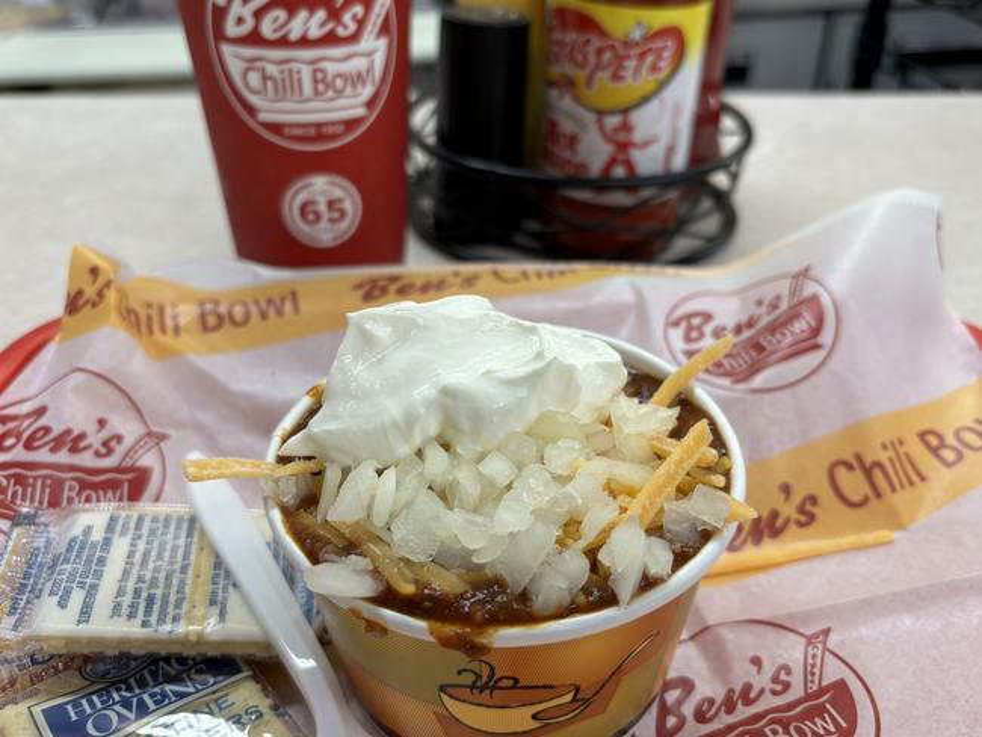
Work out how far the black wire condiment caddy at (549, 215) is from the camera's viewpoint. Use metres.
0.69 metres from the camera.
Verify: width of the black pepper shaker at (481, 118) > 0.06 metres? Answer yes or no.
No.
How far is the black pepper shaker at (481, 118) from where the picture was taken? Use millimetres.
Somewhere near 667 millimetres.
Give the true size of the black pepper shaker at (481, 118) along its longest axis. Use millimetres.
It's 111 millimetres long.
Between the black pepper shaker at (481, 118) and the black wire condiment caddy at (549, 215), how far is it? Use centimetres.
6 centimetres
